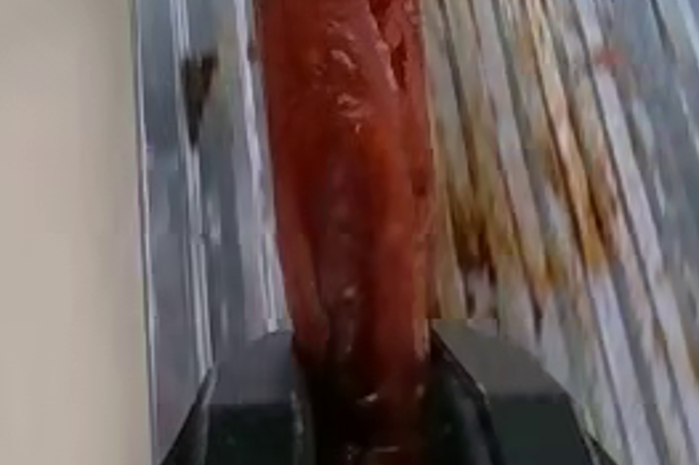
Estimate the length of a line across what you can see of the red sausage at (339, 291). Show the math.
True span ≈ 1.2 cm
Edges: (286, 296), (429, 285)
Span in pixels = sqrt((429 - 286)^2 + (296 - 285)^2) = 143 px
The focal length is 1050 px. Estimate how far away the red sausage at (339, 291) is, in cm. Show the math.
Depth = focal length * true span / span in pixels = 1050 * 1.2 / 143 = 8.8 cm
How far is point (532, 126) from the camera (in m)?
0.220
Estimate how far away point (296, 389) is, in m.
0.082
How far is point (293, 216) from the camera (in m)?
0.090
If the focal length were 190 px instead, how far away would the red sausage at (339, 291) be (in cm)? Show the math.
Depth = focal length * true span / span in pixels = 190 * 1.2 / 143 = 1.6 cm
